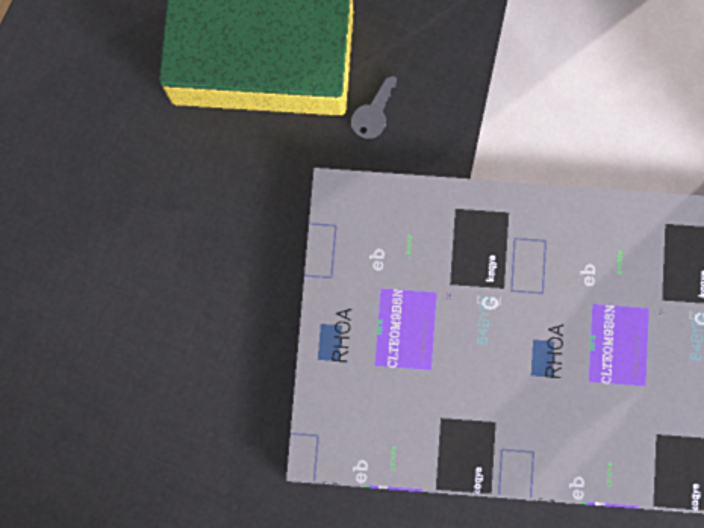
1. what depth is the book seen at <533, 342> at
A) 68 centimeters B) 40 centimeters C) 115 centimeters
A
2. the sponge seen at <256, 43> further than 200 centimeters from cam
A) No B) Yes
A
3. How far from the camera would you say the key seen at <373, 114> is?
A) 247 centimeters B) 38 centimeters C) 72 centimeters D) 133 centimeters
C
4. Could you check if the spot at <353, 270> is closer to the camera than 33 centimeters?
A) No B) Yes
A
